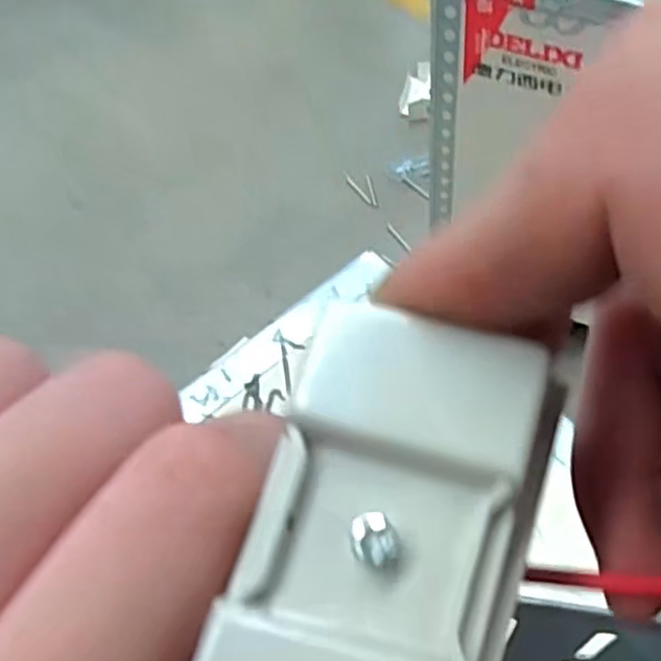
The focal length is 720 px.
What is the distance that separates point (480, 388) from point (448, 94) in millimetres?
634

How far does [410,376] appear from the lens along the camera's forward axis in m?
0.089

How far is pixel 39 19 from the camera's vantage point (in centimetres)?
147.7

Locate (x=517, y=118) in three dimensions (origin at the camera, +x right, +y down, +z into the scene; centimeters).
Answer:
(18.2, -19.5, 69.9)

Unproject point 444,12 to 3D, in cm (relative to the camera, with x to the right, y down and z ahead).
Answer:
(9.9, -25.2, 62.0)

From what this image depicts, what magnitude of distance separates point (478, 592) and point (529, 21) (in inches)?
23.26

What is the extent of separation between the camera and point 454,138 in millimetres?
718

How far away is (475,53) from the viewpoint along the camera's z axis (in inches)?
24.91

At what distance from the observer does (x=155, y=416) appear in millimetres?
112

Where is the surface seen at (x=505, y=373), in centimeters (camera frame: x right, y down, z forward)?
(2.2, 0.6, 8.7)

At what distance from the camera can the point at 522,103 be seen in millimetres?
689

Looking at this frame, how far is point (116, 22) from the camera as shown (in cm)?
147.6

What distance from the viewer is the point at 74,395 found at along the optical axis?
11.1cm

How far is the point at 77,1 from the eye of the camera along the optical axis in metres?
1.485
